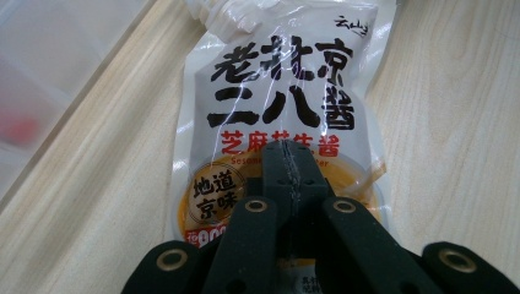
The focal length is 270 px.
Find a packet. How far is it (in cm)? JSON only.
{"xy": [283, 58], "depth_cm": 10.1}
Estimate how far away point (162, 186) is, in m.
0.110
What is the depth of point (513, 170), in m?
0.121
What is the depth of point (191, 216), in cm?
9.9
